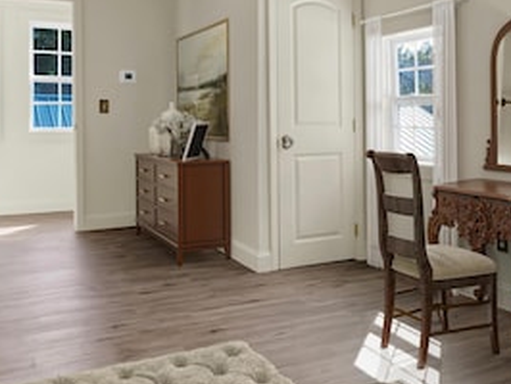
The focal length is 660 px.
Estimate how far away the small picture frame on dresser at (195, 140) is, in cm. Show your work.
Opposite edges: (195, 121), (195, 158)
True size ~ 31.1 cm
Size in the image = 158 - 121 = 37 px
Depth = focal length * true size / size in the image = 660 * 31.1 / 37 = 554.8 cm
